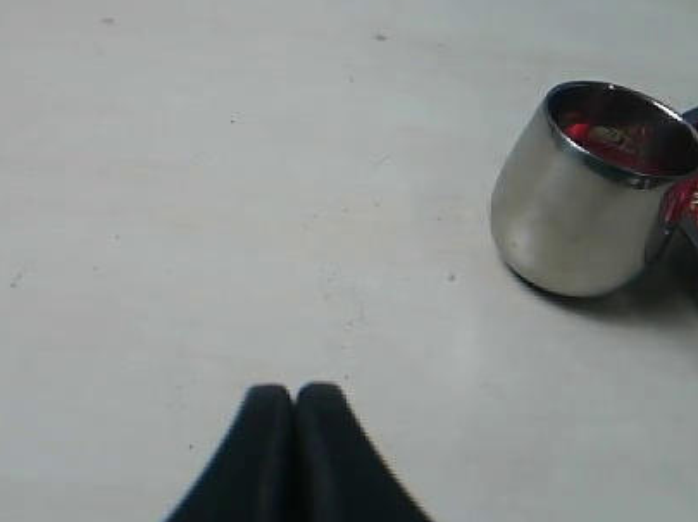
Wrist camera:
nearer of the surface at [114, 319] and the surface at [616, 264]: The surface at [114, 319]
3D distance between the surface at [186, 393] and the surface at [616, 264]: 195 millimetres
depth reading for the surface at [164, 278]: 355 millimetres
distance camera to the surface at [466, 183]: 464 millimetres
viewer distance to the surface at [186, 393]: 313 millimetres
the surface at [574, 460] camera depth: 340 millimetres
